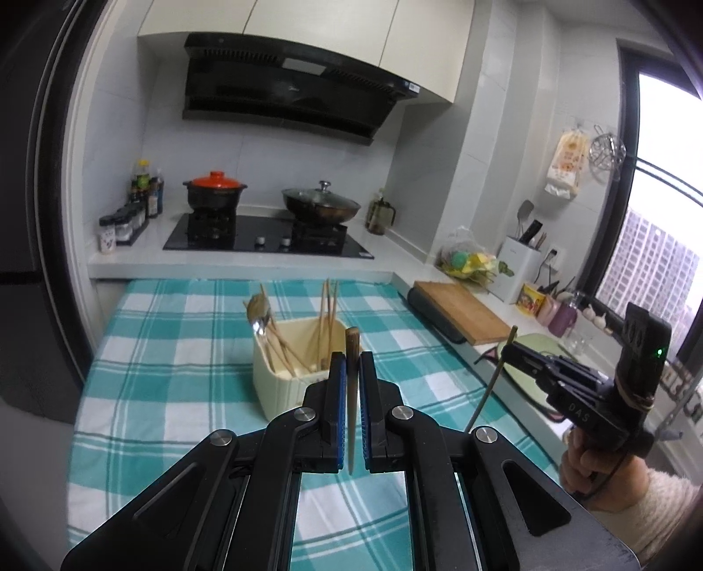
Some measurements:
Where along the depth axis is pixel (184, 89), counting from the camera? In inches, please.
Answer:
Close to 30.0 inches.
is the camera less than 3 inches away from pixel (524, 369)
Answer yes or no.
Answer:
no
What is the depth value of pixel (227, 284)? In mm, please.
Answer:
Roughly 710 millimeters.
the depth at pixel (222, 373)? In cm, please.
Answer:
Depth: 45.1 centimeters.
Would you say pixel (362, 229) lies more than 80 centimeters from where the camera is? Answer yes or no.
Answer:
yes
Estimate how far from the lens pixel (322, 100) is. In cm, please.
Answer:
90.7 centimeters or so.
